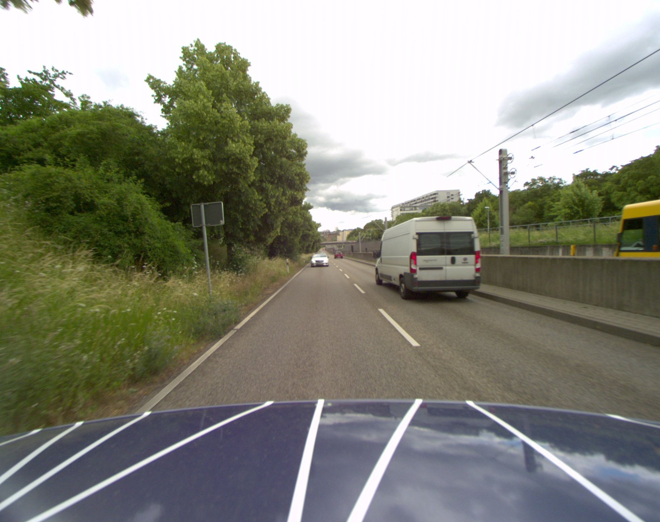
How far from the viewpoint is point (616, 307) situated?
6016 mm

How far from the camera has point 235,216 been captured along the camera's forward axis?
1260 centimetres

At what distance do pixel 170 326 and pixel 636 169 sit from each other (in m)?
60.1

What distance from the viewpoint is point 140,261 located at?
27.8ft

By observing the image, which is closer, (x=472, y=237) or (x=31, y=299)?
(x=31, y=299)

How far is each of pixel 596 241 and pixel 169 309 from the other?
21060 mm

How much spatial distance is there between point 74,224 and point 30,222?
32.9 inches

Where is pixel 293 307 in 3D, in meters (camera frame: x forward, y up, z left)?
(9.04, -1.46, 1.17)

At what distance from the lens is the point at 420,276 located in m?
7.36

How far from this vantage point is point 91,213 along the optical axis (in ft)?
27.2

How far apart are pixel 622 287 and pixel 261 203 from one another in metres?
12.3

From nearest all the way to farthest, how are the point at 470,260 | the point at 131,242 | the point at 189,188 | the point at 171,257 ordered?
the point at 470,260 → the point at 131,242 → the point at 171,257 → the point at 189,188

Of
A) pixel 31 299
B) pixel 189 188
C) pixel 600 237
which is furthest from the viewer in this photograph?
pixel 600 237

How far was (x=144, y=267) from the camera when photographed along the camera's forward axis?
29.8ft

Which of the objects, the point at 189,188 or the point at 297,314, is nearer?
the point at 297,314

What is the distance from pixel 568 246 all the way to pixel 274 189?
17592 millimetres

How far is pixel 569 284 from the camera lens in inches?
278

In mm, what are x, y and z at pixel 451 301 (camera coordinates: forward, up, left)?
(6799, -926, -2789)

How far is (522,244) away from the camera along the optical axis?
22.3 metres

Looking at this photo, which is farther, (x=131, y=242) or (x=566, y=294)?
(x=131, y=242)

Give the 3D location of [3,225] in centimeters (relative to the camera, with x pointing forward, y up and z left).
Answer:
(609, 78, 715)

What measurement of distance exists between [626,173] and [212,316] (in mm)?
58680

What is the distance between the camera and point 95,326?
424cm
